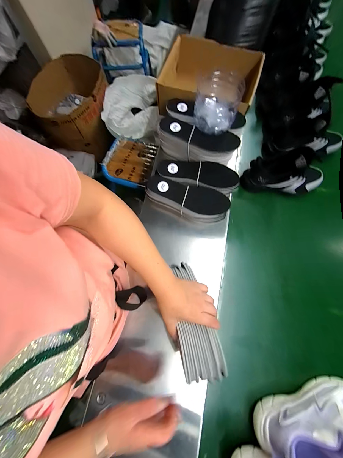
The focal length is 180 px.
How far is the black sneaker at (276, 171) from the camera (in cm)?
48.3
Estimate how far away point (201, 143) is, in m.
0.46
